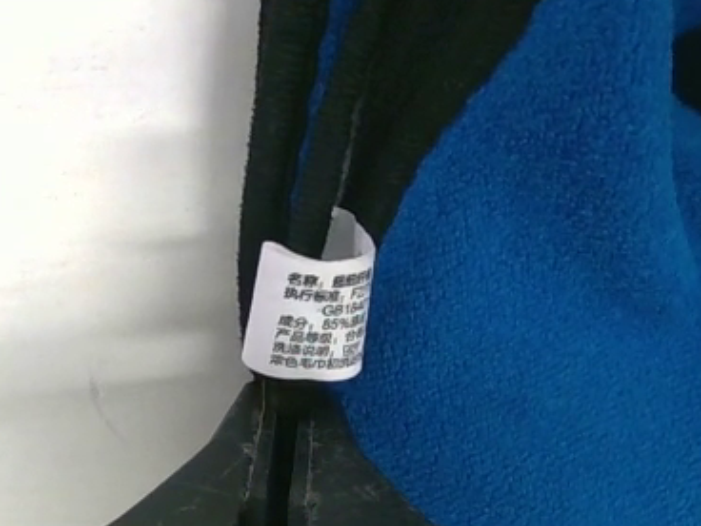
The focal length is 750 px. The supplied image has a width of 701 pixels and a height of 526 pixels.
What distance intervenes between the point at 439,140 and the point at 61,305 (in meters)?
0.072

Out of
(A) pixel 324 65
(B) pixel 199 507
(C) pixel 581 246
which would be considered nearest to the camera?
(B) pixel 199 507

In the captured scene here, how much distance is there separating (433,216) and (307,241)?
0.086ft

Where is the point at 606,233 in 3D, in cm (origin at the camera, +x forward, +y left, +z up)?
(14.0, -4.7, 0.5)

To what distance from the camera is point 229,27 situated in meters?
0.128

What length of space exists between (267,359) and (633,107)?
75mm

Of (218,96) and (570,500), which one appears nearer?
(218,96)

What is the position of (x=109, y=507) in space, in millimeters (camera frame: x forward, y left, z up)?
(142, 47, -48)

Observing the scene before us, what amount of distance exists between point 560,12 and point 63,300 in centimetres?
9.7

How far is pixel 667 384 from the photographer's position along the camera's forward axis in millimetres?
152

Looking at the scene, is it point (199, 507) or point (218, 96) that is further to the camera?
point (218, 96)

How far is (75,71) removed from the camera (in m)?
0.122

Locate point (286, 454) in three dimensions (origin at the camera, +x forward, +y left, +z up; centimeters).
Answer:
(10.4, 0.9, -2.7)

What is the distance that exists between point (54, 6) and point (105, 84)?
0.014m

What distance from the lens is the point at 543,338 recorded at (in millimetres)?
144

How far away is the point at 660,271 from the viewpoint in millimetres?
144

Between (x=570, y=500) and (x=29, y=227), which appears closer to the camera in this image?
(x=29, y=227)

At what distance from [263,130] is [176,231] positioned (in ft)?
0.092

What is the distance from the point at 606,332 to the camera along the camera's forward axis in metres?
0.147

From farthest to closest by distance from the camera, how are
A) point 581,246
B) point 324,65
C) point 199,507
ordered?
point 581,246, point 324,65, point 199,507

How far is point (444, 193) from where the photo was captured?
0.438 ft

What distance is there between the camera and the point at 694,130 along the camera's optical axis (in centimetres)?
14.1

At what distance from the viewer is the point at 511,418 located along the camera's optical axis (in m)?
0.145
